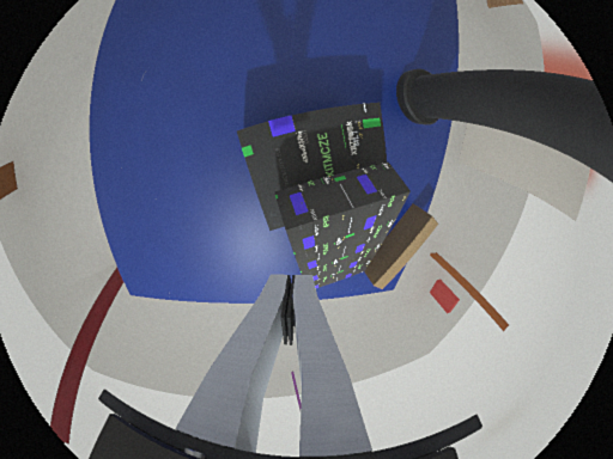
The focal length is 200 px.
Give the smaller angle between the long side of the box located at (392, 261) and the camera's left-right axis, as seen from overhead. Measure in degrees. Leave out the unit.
54
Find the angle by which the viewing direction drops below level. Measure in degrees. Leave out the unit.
58
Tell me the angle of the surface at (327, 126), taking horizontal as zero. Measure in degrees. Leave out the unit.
0
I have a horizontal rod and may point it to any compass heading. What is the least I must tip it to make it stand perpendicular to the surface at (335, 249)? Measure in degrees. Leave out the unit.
60
